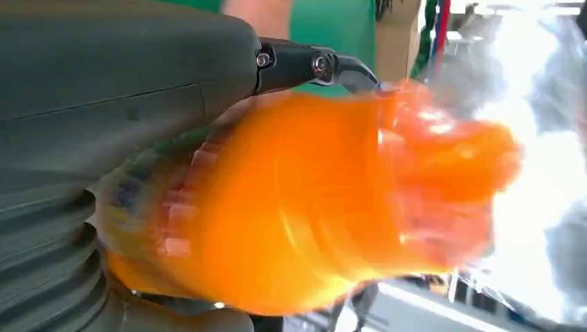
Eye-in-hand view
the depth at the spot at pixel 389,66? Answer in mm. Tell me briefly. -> Relative to the camera, the spot at pixel 389,66 sits at a depth of 964 mm.
